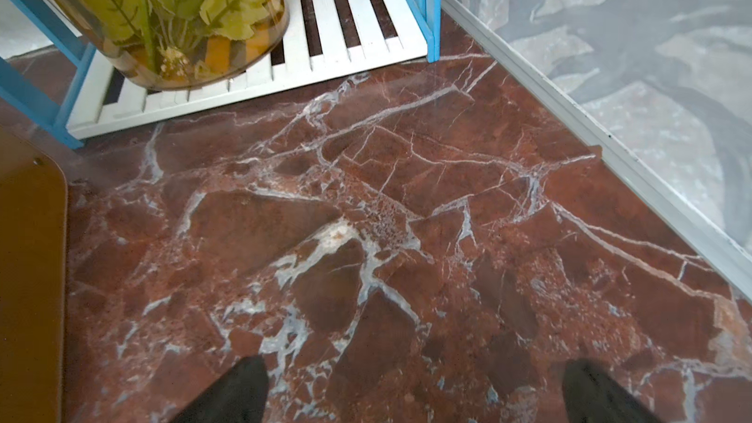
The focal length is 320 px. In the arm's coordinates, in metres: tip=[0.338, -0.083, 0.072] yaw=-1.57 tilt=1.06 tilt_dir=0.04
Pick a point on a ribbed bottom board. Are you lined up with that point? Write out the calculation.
Ribbed bottom board: at (139, 106)
Where the gripper would land if lowered vertically: (426, 388)
Offset right in the image ≈ -0.214 m
Offset up in the image ≈ 0.169 m
Image right, in the arm's axes = (cos(yaw), sin(yaw)) = (cos(-1.57), sin(-1.57)) = (0.001, -1.000)
Image up, in the arm's axes = (-sin(yaw), cos(yaw)) = (1.000, 0.001)
Move = offset right × image right + offset up × image up = -0.214 × (0.001, -1.000) + 0.169 × (1.000, 0.001) = (0.169, 0.214) m
Goal = tip + move = (0.338, -0.083) + (0.169, 0.214) = (0.507, 0.131) m
Distance to move = √(0.169² + 0.214²) = 0.273 m
Lined up (within 0.02 m)? 0.273 ≥ 0.02, so no
